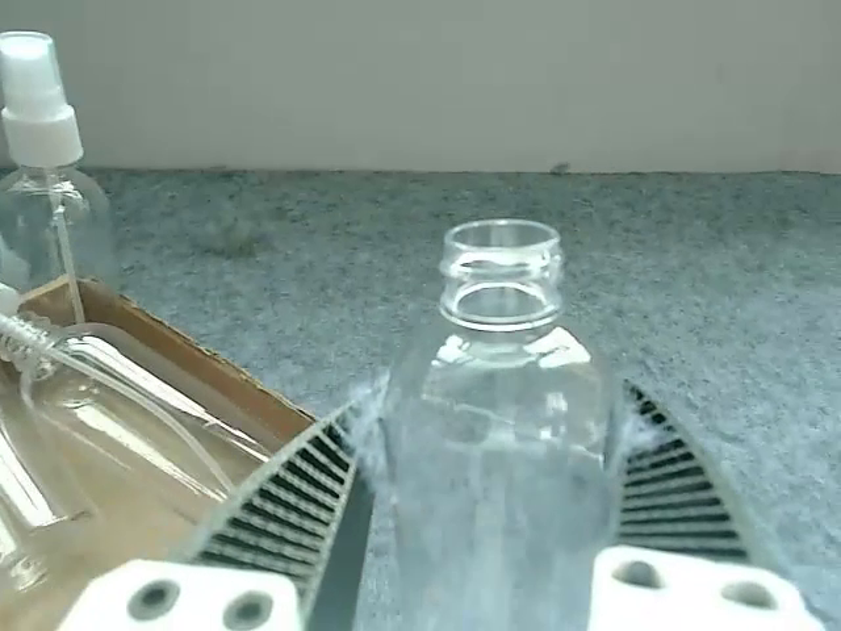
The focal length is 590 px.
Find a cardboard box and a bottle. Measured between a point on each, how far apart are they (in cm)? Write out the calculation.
Cardboard box: at (136, 529), depth: about 21.6 cm
Bottle: at (501, 406), depth: about 10.9 cm
Difference in the image plane: about 13.3 cm
Depth difference = 21.6 - 10.9 = 10.7 cm
Total distance = sqrt(difference in the image plane^2 + depth difference^2) = sqrt(13.3^2 + 10.7^2) = 17.1 cm
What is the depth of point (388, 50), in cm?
40.3
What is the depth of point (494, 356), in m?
0.11
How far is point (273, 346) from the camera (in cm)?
30.2
